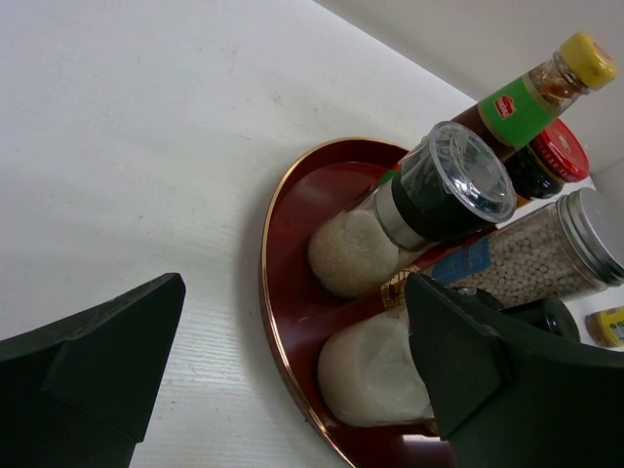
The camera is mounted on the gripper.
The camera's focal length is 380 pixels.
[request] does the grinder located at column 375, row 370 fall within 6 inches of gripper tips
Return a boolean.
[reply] True
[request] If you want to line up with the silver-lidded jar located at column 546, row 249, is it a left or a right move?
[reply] Right
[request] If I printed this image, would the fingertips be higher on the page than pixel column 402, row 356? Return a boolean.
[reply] True
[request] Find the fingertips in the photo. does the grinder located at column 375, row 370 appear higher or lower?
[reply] Lower
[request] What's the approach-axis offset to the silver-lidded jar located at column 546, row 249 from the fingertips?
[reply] 2.0 inches
